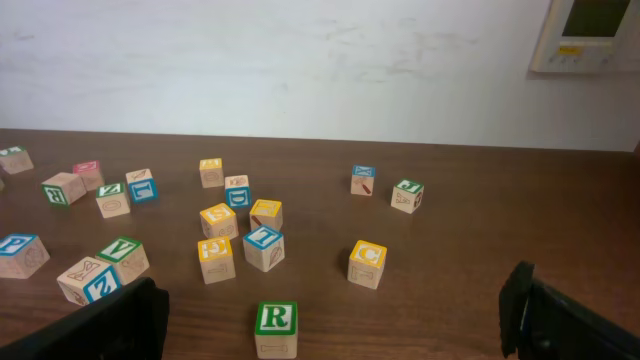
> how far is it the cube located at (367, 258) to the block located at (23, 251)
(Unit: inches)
approx. 13.0 in
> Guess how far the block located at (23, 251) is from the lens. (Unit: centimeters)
approx. 30.9 cm
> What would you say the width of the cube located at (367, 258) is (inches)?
approx. 1.3 in
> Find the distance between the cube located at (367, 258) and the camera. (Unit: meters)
approx. 0.305 m
